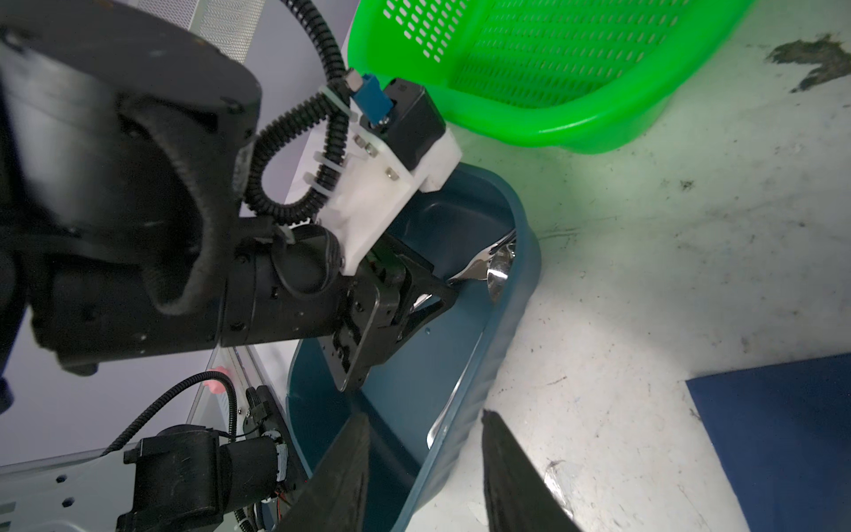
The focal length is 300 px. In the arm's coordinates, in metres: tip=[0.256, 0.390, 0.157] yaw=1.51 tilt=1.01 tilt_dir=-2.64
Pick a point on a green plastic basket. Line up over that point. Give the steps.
Green plastic basket: pixel (552, 68)
Where the gripper would land: (553, 395)
Error right in the image ≈ 0.035 m
Error up in the image ≈ 0.226 m
Image right, in the arm's axes = (cos(yaw), sin(yaw)) = (cos(1.51), sin(1.51)) = (0.061, 0.998)
Image up, in the arm's axes = (-sin(yaw), cos(yaw)) = (-0.998, 0.061)
Move = error right × image right + error up × image up = 0.035 × (0.061, 0.998) + 0.226 × (-0.998, 0.061) = (-0.223, 0.049) m
Goal = tip + move = (0.256, 0.390) + (-0.223, 0.049) = (0.033, 0.439) m
Length of the move = √((-0.223)² + 0.049²) = 0.228 m
Lined up before the move (within 0.02 m)? 0.228 ≥ 0.02, so no
